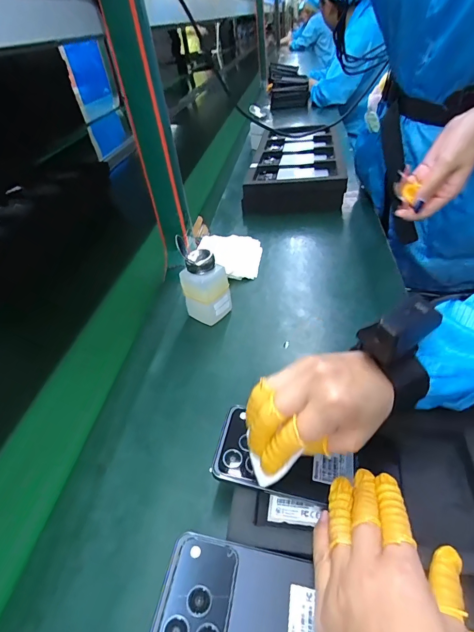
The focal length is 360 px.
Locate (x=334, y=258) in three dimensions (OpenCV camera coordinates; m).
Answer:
(0.166, -0.099, 0.618)

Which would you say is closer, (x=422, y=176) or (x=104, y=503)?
(x=104, y=503)

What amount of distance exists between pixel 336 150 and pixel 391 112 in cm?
29.6

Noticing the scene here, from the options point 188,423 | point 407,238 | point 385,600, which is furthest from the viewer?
point 407,238

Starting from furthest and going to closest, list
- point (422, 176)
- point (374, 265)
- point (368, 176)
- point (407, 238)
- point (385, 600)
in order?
point (368, 176), point (407, 238), point (374, 265), point (422, 176), point (385, 600)

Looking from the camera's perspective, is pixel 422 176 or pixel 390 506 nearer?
pixel 390 506

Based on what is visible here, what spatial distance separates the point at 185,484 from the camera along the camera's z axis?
1.152 feet

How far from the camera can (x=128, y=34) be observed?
0.431 meters

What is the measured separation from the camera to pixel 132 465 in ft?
1.209

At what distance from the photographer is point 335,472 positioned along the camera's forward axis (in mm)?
315

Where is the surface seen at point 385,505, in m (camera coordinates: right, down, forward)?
(0.109, 0.139, 0.266)

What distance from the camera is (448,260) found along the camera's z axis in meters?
0.664

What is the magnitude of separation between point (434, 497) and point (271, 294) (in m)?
0.341

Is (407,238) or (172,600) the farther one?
(407,238)

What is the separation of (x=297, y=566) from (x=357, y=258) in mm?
475

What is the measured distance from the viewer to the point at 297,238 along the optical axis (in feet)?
2.256

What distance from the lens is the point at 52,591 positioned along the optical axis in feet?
0.949

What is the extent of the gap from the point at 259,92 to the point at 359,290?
1.620 metres

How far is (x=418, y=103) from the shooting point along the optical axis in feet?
1.805

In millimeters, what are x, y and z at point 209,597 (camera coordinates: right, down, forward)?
(-19, 191, 245)

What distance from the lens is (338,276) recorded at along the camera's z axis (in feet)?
1.881

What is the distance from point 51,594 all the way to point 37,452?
0.170 m

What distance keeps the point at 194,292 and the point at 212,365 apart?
10.4 cm
